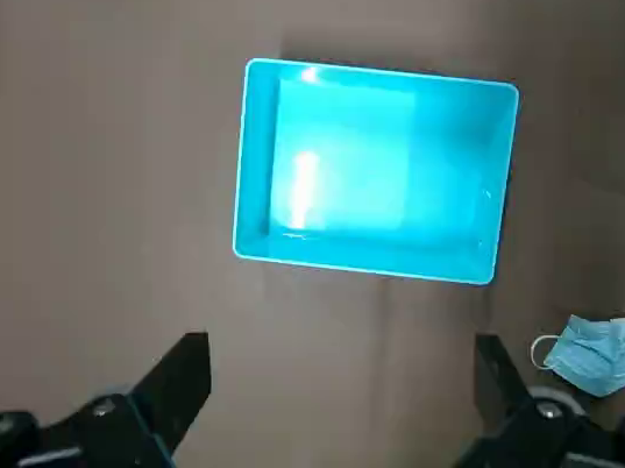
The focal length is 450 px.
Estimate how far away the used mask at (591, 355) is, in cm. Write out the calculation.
True size ≈ 11.1 cm
Endpoints: (591, 320), (591, 395)
Apparent size = 395 − 320 = 75 px
Depth = focal length × true size ÷ apparent size = 450 × 11.1 ÷ 75 = 66.6 cm
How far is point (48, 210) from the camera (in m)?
0.638
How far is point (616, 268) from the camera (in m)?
0.628
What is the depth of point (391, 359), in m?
0.647
